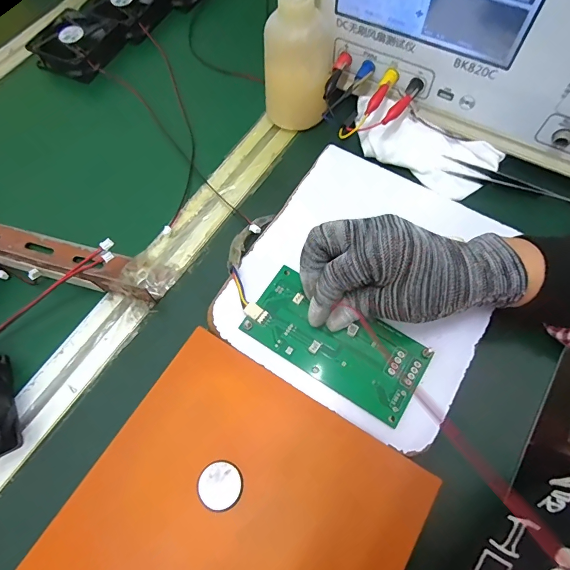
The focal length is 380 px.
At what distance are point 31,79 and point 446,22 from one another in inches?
18.62

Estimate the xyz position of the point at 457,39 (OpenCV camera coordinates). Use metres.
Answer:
(0.141, -0.200, 0.317)

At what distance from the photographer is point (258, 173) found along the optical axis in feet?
1.264

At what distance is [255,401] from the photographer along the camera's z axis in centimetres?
27.6

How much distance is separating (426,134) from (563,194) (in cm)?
13.1

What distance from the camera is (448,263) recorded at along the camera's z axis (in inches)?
9.83

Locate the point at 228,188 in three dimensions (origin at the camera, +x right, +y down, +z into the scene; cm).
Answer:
(-5.6, -9.5, 37.9)

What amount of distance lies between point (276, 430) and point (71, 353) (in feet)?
0.599

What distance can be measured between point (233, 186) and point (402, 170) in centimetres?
16.2

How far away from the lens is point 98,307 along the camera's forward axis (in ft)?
1.081

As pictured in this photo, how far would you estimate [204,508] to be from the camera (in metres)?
0.245

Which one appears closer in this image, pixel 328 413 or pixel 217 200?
pixel 328 413

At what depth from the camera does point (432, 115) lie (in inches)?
14.71

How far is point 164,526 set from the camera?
0.241 m

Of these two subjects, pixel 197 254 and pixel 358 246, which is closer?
pixel 358 246

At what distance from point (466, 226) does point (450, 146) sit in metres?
0.085

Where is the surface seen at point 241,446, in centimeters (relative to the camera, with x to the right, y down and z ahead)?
(-3.0, 11.1, 26.2)

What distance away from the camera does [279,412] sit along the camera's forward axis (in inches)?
10.73

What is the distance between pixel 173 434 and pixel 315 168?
25.5 cm

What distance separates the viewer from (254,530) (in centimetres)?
24.0

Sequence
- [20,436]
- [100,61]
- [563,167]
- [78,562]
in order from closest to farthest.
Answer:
1. [78,562]
2. [20,436]
3. [563,167]
4. [100,61]

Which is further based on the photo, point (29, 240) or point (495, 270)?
point (29, 240)

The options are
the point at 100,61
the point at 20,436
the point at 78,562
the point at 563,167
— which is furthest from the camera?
the point at 100,61
